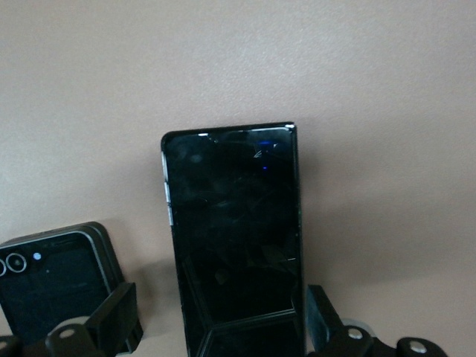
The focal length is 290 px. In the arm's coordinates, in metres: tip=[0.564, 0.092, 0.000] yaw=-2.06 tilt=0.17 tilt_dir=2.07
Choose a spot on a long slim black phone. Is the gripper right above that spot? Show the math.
Long slim black phone: at (232, 178)
Going straight down, the gripper lands at: (222, 290)
Offset right in the picture ≈ 0.008 m
Offset up in the picture ≈ 0.066 m
Picture right, in the arm's axes = (cos(yaw), sin(yaw)) = (cos(-2.06), sin(-2.06)) = (-0.470, -0.883)
Picture up, in the arm's axes = (-sin(yaw), cos(yaw)) = (0.883, -0.470)
Move = offset right * picture right + offset up * picture up = 0.008 * (-0.470, -0.883) + 0.066 * (0.883, -0.470) = (0.055, -0.038) m
Goal = tip + move = (0.564, 0.092) + (0.055, -0.038) = (0.619, 0.054) m
Length of the move = sqrt(0.055^2 + (-0.038)^2) = 0.067 m
Lined up (within 0.02 m)? 0.067 >= 0.02, so no
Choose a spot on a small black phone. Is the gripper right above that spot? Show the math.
Small black phone: at (58, 273)
Going straight down, the gripper lands at: (222, 290)
Offset right in the picture ≈ -0.096 m
Offset up in the picture ≈ 0.009 m
Picture right, in the arm's axes = (cos(yaw), sin(yaw)) = (cos(-2.06), sin(-2.06)) = (-0.470, -0.883)
Picture up, in the arm's axes = (-sin(yaw), cos(yaw)) = (0.883, -0.470)
Move = offset right * picture right + offset up * picture up = -0.096 * (-0.470, -0.883) + 0.009 * (0.883, -0.470) = (0.053, 0.081) m
Goal = tip + move = (0.564, 0.092) + (0.053, 0.081) = (0.617, 0.173) m
Length of the move = sqrt(0.053^2 + 0.081^2) = 0.097 m
Lined up (within 0.02 m)? 0.097 >= 0.02, so no
